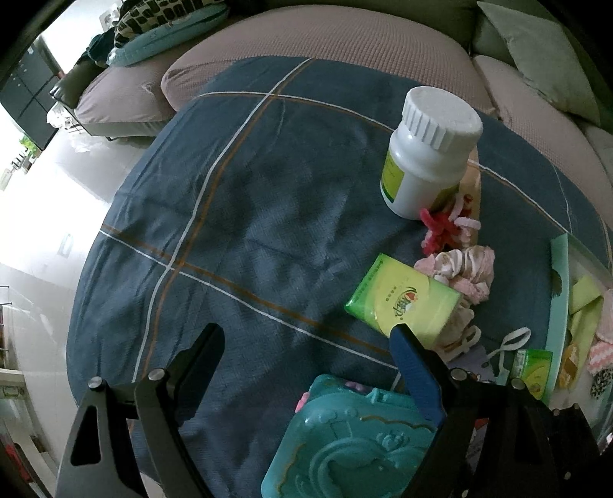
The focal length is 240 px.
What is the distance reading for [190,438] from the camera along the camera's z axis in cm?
13.1

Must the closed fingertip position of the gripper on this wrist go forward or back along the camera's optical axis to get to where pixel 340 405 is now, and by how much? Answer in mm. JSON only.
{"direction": "back", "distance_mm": 52}

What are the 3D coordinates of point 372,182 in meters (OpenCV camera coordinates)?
(0.056, -0.068, 0.184)

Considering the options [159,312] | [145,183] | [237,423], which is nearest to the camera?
[237,423]

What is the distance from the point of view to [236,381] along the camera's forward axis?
0.143 meters

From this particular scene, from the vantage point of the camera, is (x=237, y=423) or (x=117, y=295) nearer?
(x=237, y=423)

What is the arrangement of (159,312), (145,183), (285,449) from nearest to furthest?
(285,449) < (159,312) < (145,183)

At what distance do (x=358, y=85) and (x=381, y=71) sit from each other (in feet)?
0.268

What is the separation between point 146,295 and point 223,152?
142mm

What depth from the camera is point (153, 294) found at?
0.529 ft

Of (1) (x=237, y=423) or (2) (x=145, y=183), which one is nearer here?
(1) (x=237, y=423)

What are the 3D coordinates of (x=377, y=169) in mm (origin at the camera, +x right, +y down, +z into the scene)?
(62, -82, 186)

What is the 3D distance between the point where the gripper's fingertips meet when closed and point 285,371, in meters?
0.043

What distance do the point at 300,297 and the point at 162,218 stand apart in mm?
138

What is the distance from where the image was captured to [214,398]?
0.460 ft

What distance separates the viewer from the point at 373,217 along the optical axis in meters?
0.176

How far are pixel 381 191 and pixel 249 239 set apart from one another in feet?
0.370

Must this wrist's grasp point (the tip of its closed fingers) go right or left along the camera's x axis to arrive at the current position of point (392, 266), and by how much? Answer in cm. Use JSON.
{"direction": "right", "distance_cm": 5.6}

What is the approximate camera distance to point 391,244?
0.556ft

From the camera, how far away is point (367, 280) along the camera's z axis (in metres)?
0.147

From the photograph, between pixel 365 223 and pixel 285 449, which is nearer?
pixel 285 449

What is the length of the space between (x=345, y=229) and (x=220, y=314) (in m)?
0.111

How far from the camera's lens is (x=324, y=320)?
0.513 feet

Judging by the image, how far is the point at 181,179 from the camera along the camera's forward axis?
18.2 cm

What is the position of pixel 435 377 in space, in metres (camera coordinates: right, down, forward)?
(0.047, 0.041, 0.069)

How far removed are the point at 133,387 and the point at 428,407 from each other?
109 mm

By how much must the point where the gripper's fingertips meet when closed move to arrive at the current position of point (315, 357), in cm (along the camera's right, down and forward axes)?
(0.7, 2.9, 2.0)
